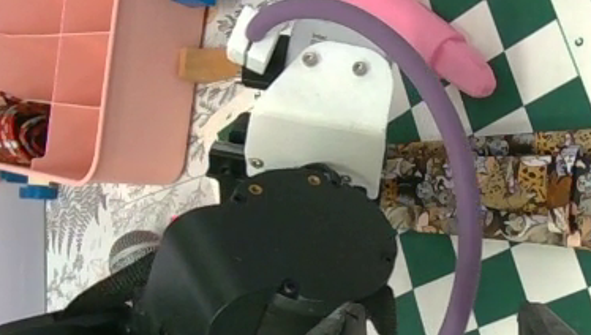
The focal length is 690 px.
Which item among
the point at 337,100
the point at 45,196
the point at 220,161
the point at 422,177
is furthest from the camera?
the point at 45,196

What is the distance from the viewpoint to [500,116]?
39.4 centimetres

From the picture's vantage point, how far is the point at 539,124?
37.3 centimetres

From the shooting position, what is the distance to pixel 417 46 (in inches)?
15.98

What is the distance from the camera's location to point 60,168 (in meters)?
0.637

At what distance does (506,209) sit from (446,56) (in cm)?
9.6

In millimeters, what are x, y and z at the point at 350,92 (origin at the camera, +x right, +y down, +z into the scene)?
(23, -30, 277)

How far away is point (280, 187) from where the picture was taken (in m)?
0.227

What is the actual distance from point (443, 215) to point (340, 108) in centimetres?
15.5

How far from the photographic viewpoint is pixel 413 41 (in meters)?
0.409

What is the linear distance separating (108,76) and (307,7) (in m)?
0.329

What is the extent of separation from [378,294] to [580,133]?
189 mm

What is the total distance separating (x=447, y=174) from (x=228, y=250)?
0.211 meters

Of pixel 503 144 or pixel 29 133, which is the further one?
pixel 29 133

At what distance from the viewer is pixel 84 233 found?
737mm

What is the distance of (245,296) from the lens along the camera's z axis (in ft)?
0.641

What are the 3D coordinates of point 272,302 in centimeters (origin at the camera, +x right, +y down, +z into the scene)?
(-0.6, 4.0, 20.4)

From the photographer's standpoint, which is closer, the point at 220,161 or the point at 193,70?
the point at 220,161

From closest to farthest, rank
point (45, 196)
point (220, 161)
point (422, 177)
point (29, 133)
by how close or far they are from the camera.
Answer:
point (220, 161) → point (422, 177) → point (29, 133) → point (45, 196)

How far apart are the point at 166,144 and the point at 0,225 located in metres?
0.354

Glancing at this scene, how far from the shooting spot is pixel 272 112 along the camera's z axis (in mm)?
281

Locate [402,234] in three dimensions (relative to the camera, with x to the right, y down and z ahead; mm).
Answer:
(69, 43, 436)

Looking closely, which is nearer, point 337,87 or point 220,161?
point 337,87
